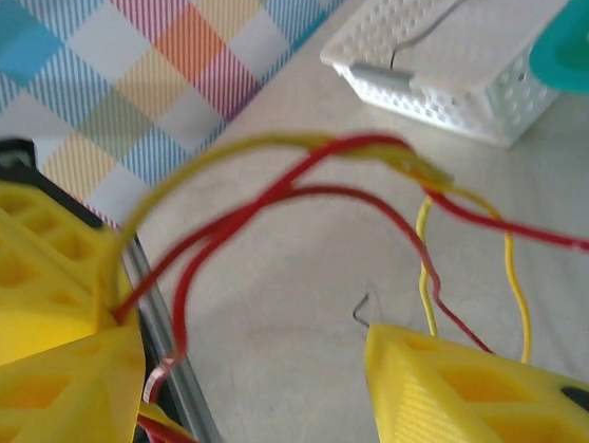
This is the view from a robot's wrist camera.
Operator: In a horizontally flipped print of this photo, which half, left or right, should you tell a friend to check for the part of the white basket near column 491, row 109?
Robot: Left.
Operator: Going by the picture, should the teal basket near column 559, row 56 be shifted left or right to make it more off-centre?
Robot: Right.
